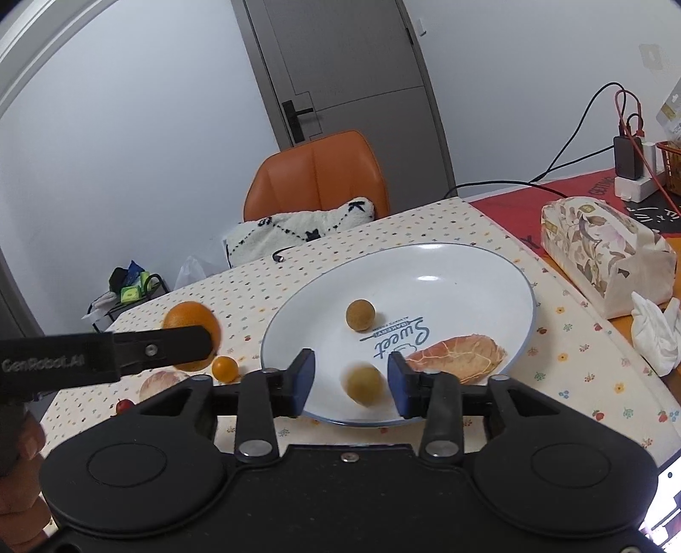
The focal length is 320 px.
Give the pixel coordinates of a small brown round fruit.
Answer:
(364, 385)

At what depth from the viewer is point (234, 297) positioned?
1.446 ft

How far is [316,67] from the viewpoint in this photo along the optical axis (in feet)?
4.584

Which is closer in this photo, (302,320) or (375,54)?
(302,320)

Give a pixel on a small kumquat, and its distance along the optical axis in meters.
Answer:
(224, 369), 0.265 meters

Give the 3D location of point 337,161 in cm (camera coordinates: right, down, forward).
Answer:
(-3.7, -35.8, 90.0)

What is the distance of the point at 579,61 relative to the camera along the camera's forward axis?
19.48 inches

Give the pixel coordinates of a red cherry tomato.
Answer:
(123, 406)

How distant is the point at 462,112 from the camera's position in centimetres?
129.0

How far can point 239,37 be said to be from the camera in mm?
1271

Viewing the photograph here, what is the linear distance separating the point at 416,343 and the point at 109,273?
228.9cm

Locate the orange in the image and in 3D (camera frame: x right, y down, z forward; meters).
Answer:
(189, 316), at (-0.089, 0.020, 0.159)

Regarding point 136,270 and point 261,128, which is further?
point 136,270

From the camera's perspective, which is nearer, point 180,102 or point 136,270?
point 180,102

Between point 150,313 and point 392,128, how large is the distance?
153.1cm

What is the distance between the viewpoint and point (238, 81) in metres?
1.392

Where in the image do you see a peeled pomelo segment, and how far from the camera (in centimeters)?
(457, 352), 18.4 centimeters

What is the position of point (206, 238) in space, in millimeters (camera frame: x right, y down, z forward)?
(-854, -253, 1753)

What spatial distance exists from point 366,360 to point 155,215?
1899mm

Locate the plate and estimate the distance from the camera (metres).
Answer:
(468, 272), 0.267 metres

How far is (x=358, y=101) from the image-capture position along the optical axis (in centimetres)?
150.5

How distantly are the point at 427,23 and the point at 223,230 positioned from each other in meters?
1.600

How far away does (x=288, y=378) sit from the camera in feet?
0.321
